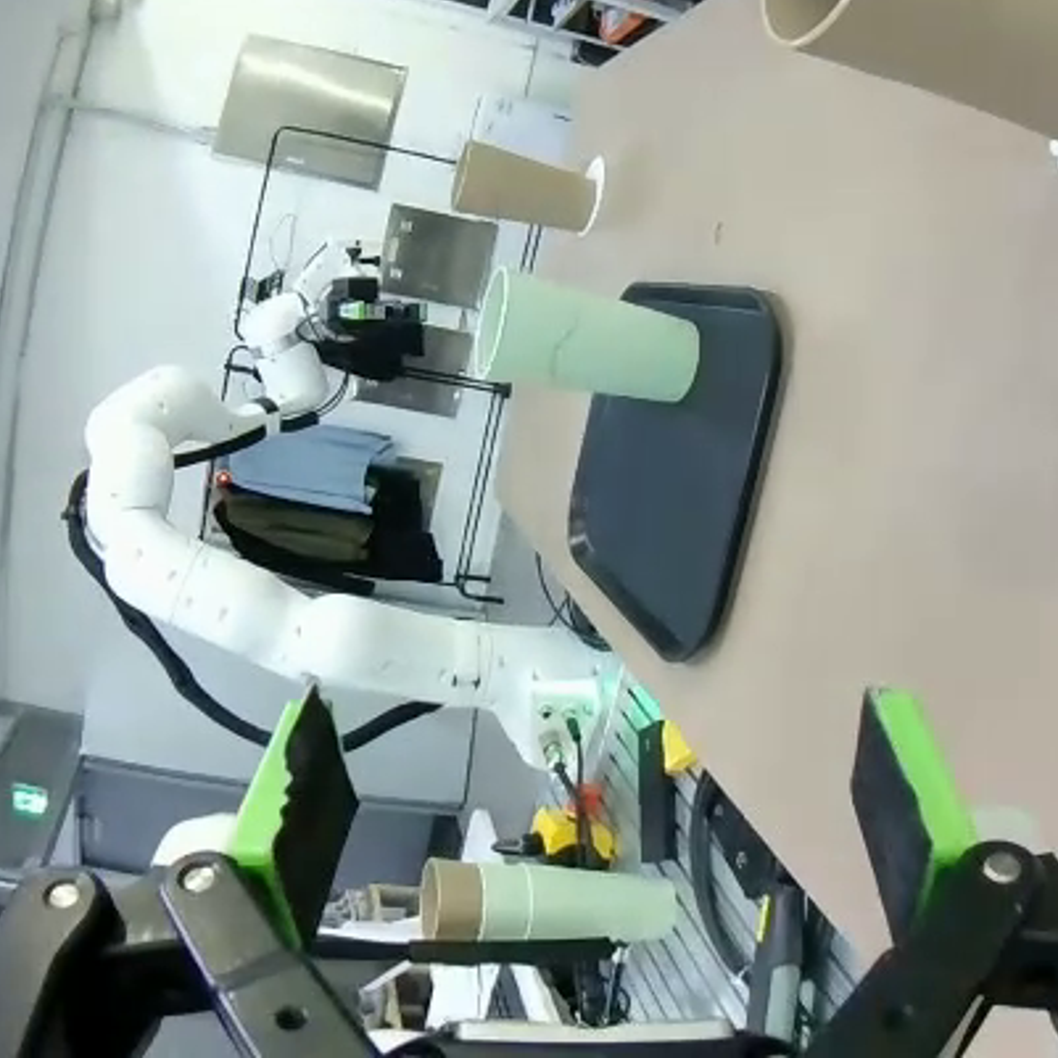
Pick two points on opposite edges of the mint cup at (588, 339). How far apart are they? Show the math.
Physical size ≈ 6.7 cm
Edge pixels: (581, 388), (595, 297)
Size in the image = sqrt((595 - 581)^2 + (388 - 297)^2) = 92 px
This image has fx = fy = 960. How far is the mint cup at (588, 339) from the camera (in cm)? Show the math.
Distance from the camera = focal length * physical size / size in the image = 960 * 6.7 / 92 = 69.9 cm
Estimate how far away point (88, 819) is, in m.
4.404
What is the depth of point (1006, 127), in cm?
41.8
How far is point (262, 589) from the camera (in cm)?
107.4
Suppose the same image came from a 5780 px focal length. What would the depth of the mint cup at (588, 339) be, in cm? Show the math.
Distance from the camera = focal length * physical size / size in the image = 5780 * 6.7 / 92 = 420.9 cm
